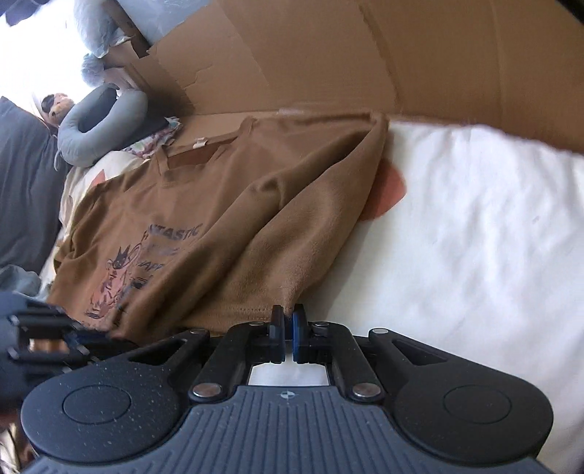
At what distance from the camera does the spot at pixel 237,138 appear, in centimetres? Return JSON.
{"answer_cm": 38.2}
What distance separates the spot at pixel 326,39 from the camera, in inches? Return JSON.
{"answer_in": 9.8}
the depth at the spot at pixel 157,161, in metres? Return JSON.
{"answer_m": 0.444}
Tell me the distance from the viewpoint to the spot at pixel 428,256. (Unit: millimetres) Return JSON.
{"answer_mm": 172}
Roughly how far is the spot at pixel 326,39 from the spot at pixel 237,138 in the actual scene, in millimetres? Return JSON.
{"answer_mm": 195}
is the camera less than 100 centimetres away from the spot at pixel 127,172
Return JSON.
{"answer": true}
